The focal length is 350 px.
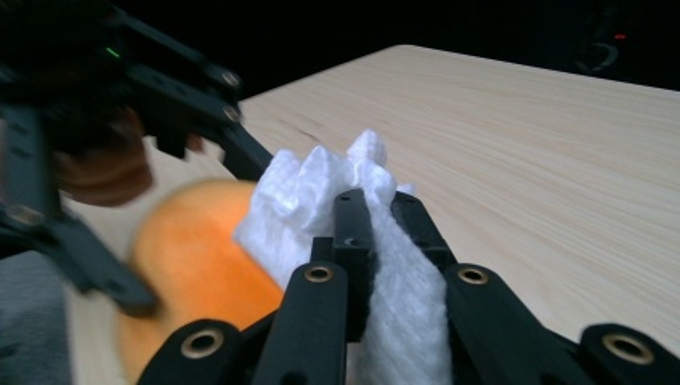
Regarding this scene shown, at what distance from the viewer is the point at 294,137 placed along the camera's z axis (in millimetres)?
419

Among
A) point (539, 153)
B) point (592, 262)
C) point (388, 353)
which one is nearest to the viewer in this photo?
point (388, 353)

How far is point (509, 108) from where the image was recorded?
1.339ft

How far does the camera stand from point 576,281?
0.212m

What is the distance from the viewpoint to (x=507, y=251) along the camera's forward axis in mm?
238

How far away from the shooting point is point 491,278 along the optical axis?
6.8 centimetres

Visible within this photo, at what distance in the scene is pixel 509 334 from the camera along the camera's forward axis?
5.3 cm

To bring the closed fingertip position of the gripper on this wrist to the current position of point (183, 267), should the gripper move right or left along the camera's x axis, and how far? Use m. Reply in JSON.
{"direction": "left", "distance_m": 0.055}

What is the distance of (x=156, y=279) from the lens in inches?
4.63

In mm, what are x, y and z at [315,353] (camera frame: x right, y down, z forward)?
(-3, 23, 49)

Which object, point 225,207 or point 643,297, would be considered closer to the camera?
point 225,207

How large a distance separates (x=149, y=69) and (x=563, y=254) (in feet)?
0.860

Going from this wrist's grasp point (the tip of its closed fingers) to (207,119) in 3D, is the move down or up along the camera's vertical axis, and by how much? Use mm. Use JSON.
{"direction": "up", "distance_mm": 38}

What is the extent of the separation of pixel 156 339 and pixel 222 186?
0.189 feet

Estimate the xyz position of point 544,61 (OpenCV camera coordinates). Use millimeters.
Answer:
(894, -570, 1509)

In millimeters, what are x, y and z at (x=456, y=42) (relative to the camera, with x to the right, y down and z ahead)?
(491, -630, 1460)

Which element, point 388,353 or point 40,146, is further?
point 40,146

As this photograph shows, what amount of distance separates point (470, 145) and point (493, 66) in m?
0.242

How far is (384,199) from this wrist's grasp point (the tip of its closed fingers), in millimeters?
11

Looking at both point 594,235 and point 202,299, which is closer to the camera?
point 202,299

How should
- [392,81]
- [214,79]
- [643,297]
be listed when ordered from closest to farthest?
[214,79] < [643,297] < [392,81]

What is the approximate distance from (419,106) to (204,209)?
373 millimetres

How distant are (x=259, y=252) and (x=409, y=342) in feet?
0.167

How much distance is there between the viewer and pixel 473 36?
151.0 centimetres

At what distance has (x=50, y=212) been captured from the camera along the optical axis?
10.8 cm

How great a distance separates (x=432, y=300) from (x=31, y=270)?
1.734 m

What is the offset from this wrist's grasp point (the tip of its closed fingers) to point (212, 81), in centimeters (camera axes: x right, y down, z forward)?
(-6.8, -5.8, 5.0)
